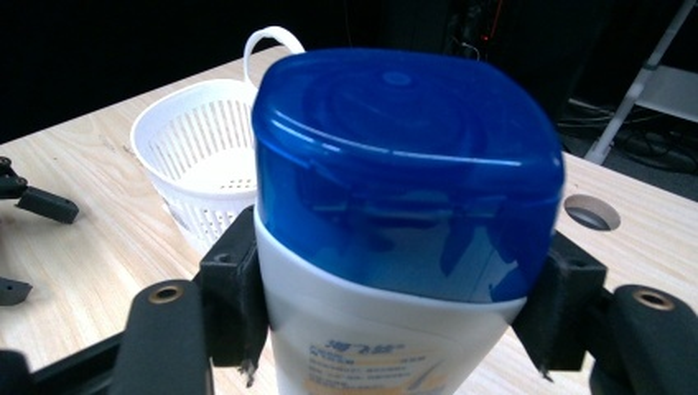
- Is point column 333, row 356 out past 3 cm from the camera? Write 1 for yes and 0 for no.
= 1
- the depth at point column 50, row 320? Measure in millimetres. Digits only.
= 264
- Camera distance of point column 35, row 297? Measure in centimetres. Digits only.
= 28
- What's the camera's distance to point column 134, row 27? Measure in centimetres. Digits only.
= 79
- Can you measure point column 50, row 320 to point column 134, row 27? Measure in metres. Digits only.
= 0.75
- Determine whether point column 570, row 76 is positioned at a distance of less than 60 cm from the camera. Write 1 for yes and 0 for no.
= 0
